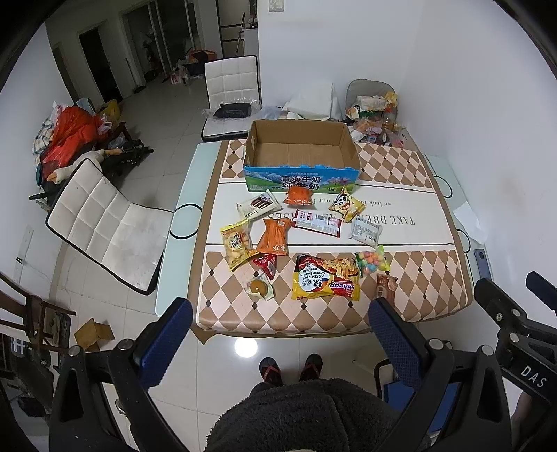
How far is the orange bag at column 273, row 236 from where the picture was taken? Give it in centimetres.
54.4 cm
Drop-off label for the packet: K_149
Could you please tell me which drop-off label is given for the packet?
The drop-off label for the packet is K_149.
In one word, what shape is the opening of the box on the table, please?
Rectangular
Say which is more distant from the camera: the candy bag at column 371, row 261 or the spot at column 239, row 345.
the spot at column 239, row 345
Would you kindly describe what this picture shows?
A high view looks down on a table with an open cardboard box and scattered snack packets, with chairs around it and black gripper parts at the edges of the photo.
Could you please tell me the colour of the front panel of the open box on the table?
Blue with white lettering
